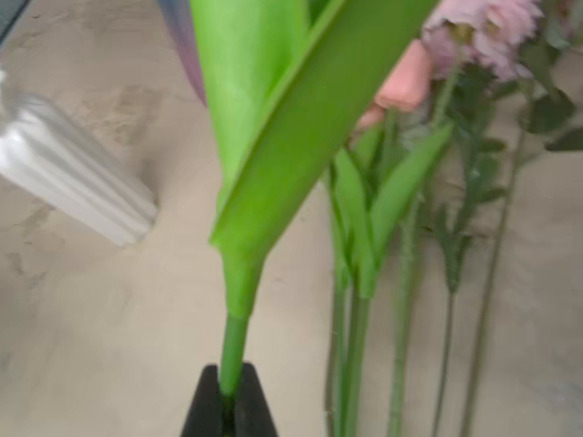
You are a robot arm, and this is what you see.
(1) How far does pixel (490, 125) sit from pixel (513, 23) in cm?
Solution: 6.9cm or so.
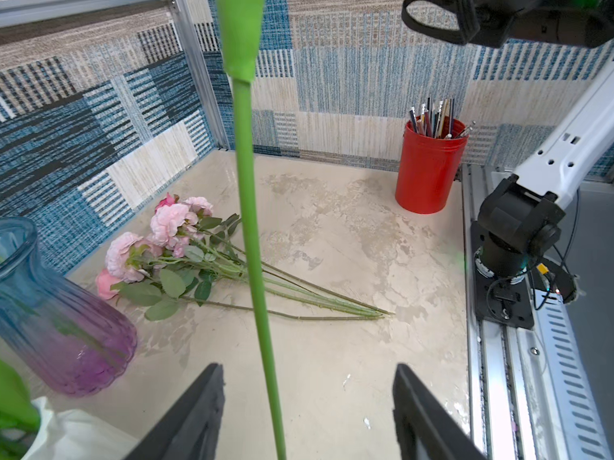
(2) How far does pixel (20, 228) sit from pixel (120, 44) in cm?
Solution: 50.3cm or so.
